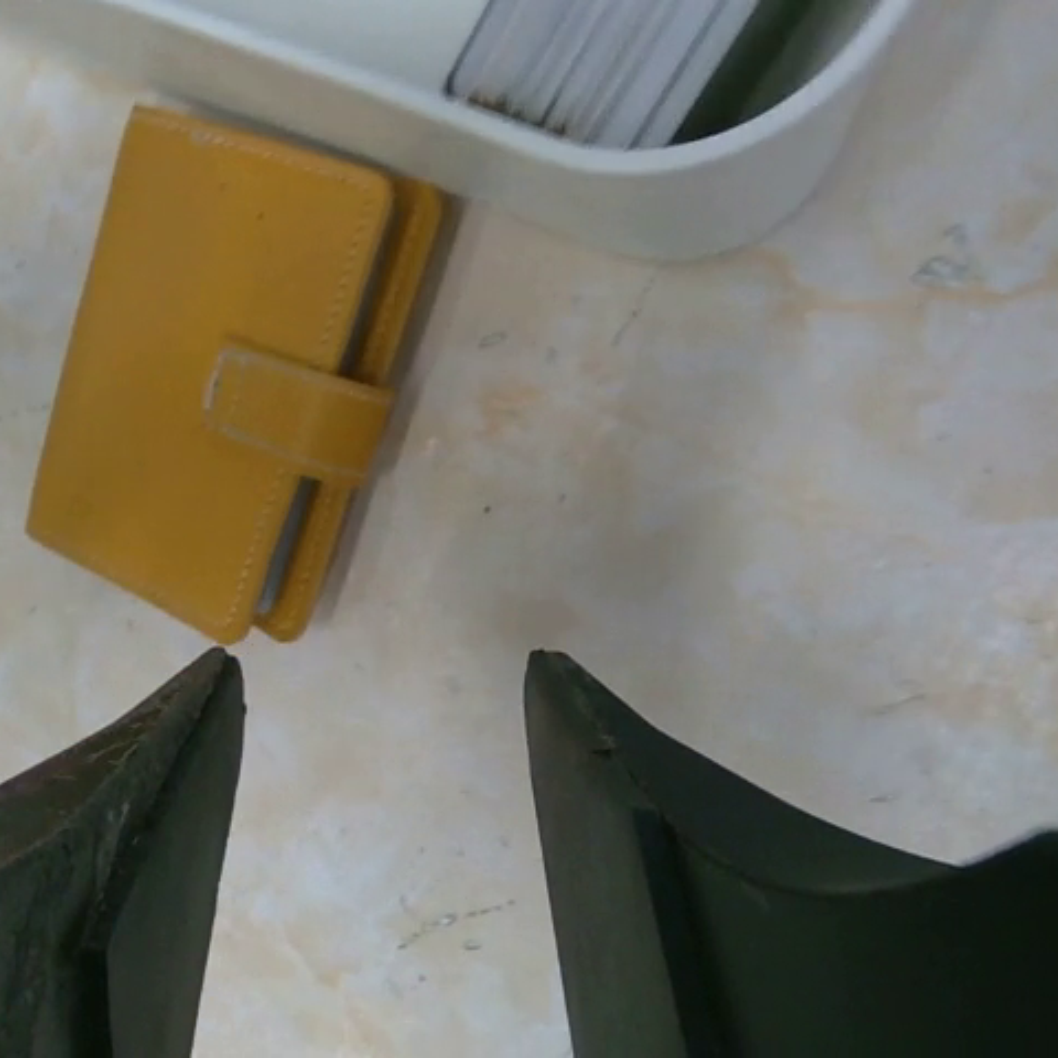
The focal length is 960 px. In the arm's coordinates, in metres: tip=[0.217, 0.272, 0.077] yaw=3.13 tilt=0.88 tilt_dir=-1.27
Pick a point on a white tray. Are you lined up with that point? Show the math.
White tray: pixel (688, 181)
Going straight down, the gripper lands at: (495, 617)
Gap right in the image: about 0.044 m
Gap up in the image: about 0.068 m
Image right, in the arm's axes = (cos(yaw), sin(yaw)) = (cos(3.13), sin(3.13)) = (-1.000, 0.012)
Image up, in the arm's axes = (-sin(yaw), cos(yaw)) = (-0.012, -1.000)
Move = gap right * image right + gap up * image up = 0.044 * (-1.000, 0.012) + 0.068 * (-0.012, -1.000) = (-0.045, -0.067) m
Target = tip + move = (0.217, 0.272) + (-0.045, -0.067) = (0.172, 0.205) m
Distance to move = sqrt((-0.045)^2 + (-0.067)^2) = 0.081 m
Lined up (within 0.02 m)? 0.081 >= 0.02, so no
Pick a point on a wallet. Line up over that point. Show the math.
Wallet: pixel (265, 241)
Going straight down, the gripper lands at: (495, 617)
Gap right in the image: about -0.044 m
Gap up in the image: about 0.079 m
Image right, in the arm's axes = (cos(yaw), sin(yaw)) = (cos(3.13), sin(3.13)) = (-1.000, 0.012)
Image up, in the arm's axes = (-sin(yaw), cos(yaw)) = (-0.012, -1.000)
Move = gap right * image right + gap up * image up = -0.044 * (-1.000, 0.012) + 0.079 * (-0.012, -1.000) = (0.043, -0.080) m
Target = tip + move = (0.217, 0.272) + (0.043, -0.080) = (0.260, 0.192) m
Distance to move = sqrt(0.043^2 + (-0.080)^2) = 0.091 m
Lined up before moving (within 0.02 m)? 0.091 >= 0.02, so no
